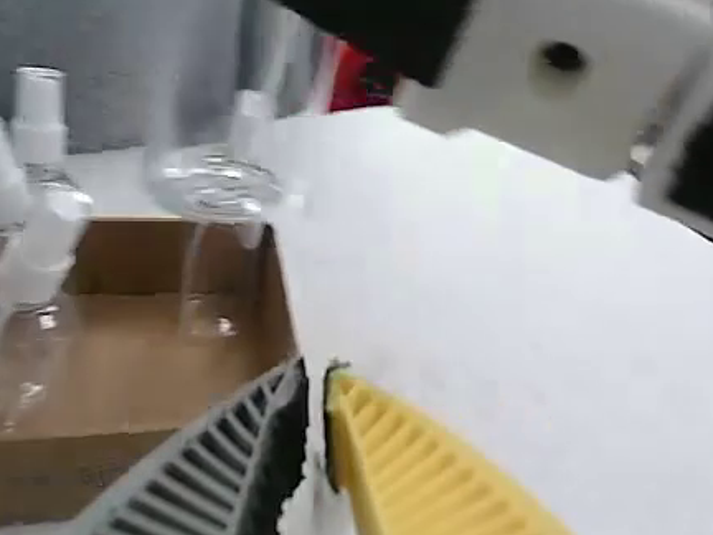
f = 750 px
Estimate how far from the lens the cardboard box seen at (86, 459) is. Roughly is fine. Looks like 33 centimeters.
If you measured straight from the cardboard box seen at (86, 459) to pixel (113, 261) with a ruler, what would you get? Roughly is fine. roughly 16 centimeters
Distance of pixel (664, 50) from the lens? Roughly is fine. It's about 12 centimeters away.
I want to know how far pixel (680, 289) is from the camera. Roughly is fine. Roughly 60 centimeters.
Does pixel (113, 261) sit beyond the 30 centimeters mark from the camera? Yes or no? Yes.
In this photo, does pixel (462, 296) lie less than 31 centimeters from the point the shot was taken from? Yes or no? No.
